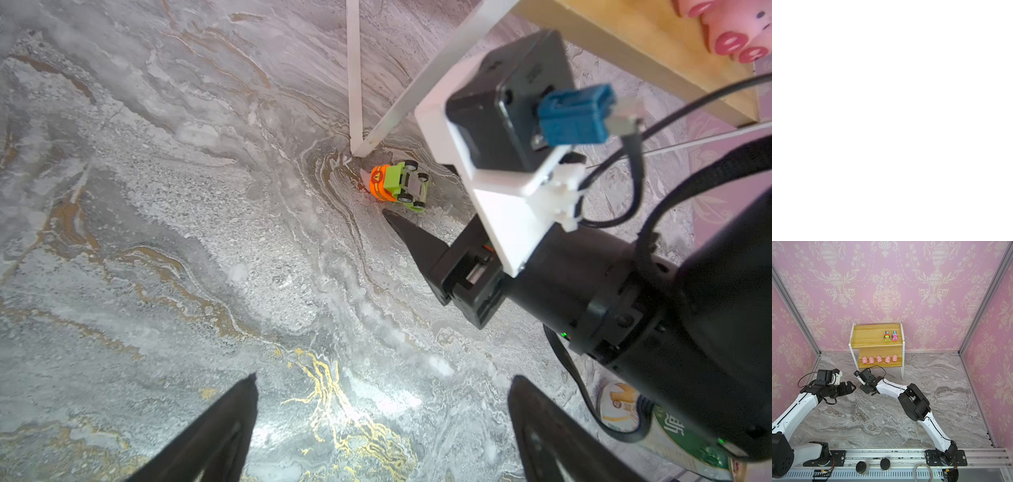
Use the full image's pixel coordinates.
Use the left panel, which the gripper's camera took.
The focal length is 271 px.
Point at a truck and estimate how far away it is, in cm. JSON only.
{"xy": [399, 188], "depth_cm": 21.5}
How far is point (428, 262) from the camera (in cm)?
16.1
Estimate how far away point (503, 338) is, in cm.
30.3
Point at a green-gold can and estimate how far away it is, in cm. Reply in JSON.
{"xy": [626, 412], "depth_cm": 33.9}
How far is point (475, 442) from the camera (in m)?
0.276
